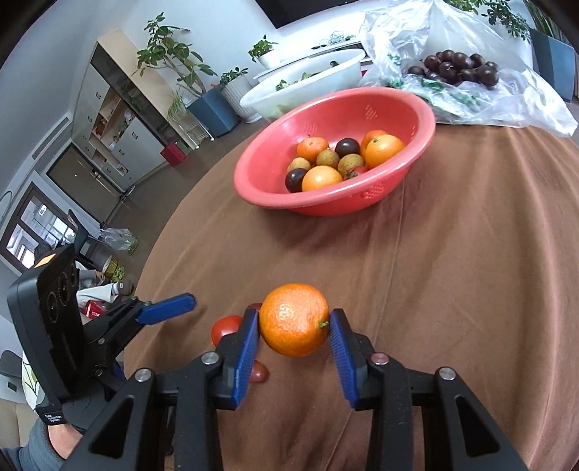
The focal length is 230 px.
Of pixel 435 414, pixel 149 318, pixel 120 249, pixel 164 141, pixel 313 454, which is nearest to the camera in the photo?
pixel 435 414

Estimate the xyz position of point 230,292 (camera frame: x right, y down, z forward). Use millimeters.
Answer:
(-56, 52, 208)

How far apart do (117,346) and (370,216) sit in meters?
0.233

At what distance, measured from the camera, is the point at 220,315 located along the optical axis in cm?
19.7

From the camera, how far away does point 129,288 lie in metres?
1.377

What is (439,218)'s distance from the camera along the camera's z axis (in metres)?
0.149

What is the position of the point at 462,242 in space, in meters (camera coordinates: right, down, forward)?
(0.120, 0.002, 0.129)

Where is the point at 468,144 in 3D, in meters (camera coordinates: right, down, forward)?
(0.182, -0.099, 0.173)

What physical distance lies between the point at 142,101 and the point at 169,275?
3232 millimetres

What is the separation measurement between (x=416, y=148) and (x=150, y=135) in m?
3.668

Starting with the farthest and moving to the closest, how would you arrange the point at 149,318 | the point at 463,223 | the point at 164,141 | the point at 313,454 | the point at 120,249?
the point at 164,141 → the point at 120,249 → the point at 149,318 → the point at 463,223 → the point at 313,454

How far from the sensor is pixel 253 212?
267mm

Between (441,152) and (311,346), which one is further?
(441,152)

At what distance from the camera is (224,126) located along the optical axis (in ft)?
7.357

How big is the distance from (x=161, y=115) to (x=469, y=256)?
3.272 meters

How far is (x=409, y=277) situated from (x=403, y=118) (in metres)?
0.153

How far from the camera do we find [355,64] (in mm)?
256

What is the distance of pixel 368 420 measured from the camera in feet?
0.310

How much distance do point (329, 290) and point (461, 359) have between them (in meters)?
0.103

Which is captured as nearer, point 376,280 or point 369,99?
point 376,280

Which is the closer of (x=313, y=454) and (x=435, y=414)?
(x=435, y=414)

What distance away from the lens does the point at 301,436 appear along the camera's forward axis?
103mm

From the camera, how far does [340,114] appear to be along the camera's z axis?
0.823 feet
